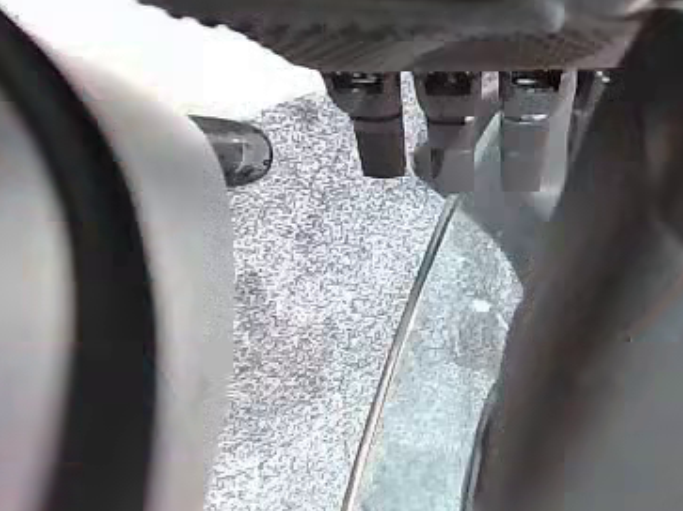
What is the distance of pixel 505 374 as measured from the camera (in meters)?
0.09

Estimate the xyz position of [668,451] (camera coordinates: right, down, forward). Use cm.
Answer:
(4.3, 2.6, 6.9)

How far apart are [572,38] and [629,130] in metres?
0.02

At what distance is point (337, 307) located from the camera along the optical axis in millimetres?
690

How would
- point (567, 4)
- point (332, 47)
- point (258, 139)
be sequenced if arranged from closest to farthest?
point (567, 4)
point (332, 47)
point (258, 139)

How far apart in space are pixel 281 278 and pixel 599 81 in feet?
1.92

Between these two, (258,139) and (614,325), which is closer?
(614,325)

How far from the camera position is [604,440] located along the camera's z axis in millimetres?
72

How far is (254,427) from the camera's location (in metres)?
0.69

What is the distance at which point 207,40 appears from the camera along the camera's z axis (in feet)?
2.03

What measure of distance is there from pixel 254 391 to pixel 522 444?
2.053ft

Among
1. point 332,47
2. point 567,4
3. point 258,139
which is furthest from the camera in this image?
point 258,139

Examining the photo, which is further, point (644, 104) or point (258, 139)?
point (258, 139)

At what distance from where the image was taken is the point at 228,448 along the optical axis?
0.69 m

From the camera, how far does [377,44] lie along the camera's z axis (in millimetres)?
76

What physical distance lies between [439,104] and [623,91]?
0.243 feet

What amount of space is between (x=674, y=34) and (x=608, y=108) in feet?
0.04

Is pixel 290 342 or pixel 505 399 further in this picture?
pixel 290 342

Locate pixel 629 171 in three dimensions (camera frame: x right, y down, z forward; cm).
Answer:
(3.3, -0.9, 6.0)

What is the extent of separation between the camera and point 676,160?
53 mm

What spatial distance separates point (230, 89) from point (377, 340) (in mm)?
330

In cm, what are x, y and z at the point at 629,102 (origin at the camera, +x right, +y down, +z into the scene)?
(3.3, -1.8, 6.0)

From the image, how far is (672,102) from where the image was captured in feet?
0.18
